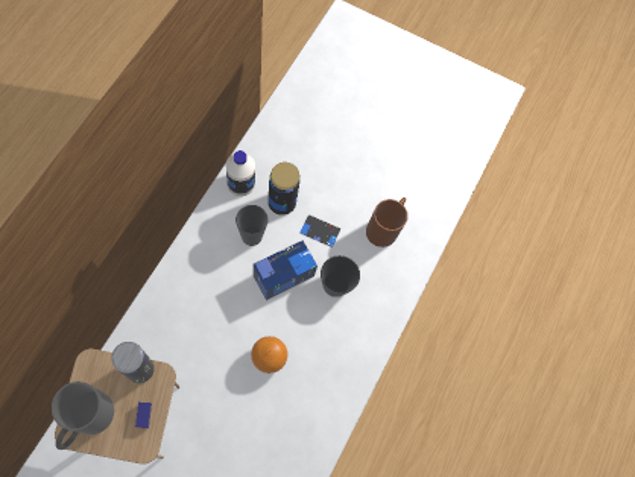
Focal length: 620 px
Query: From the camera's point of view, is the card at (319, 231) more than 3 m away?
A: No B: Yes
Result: A
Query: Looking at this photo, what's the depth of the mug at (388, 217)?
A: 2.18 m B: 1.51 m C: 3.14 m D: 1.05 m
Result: B
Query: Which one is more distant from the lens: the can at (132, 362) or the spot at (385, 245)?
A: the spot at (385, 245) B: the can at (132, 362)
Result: A
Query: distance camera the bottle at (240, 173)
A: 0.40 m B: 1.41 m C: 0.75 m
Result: B
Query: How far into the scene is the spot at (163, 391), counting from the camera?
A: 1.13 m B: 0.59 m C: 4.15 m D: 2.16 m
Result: A
